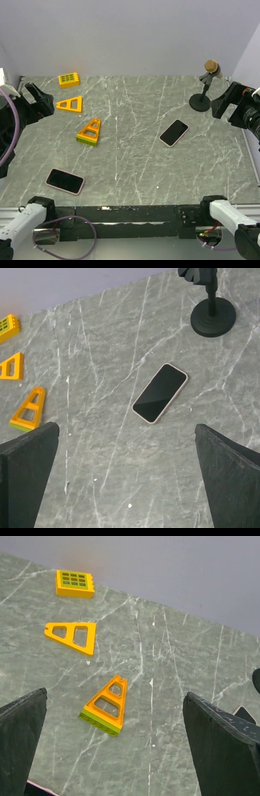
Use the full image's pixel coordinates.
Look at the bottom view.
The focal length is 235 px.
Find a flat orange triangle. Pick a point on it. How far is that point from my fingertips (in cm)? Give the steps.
Where the fingertips would meet: pixel (114, 695), depth ≈ 14.9 cm
Flat orange triangle: pixel (72, 635), depth ≈ 59.0 cm
Ahead = object depth - fingertip depth = 59.0 - 14.9 = 44.1 cm
Right of the fingertips ≈ -12.4 cm
Down from the fingertips ≈ -9.7 cm
Straight-line distance = √(ahead² + right² + down²) = √(44.1² + (-12.4)² + (-9.7)²) = 46.8 cm
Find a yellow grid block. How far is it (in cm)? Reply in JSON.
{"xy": [75, 583], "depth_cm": 64.1}
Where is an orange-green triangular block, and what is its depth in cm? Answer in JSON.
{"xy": [106, 706], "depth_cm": 55.8}
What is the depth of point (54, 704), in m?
0.521
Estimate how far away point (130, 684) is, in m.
0.608
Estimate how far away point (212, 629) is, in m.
0.809
